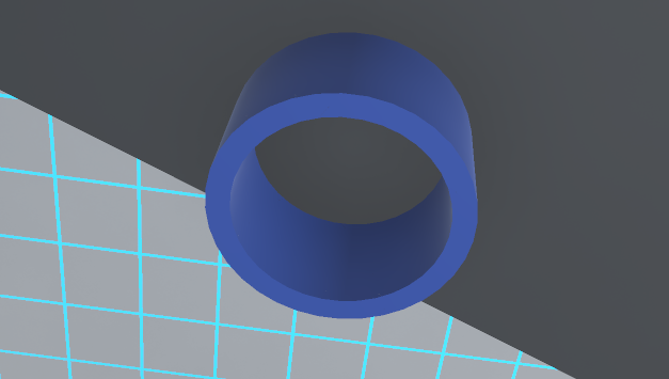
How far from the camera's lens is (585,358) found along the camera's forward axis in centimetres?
39.1

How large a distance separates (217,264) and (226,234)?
73 millimetres

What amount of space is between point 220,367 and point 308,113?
176 mm

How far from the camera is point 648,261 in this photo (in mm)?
359

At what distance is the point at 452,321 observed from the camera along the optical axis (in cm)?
38.6

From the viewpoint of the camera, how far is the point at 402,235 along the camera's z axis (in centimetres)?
34.4

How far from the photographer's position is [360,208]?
357 mm

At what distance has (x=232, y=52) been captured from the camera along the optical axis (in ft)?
1.064

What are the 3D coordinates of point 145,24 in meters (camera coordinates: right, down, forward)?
(-0.068, -0.060, 0.321)

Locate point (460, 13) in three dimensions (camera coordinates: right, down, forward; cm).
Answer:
(4.4, -6.2, 30.8)

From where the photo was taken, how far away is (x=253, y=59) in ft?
1.066

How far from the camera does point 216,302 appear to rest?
0.392 metres

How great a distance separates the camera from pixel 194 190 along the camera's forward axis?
36.0cm

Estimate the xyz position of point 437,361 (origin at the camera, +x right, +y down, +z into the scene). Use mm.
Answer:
(47, 78, 400)

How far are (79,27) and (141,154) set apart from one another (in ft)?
0.182
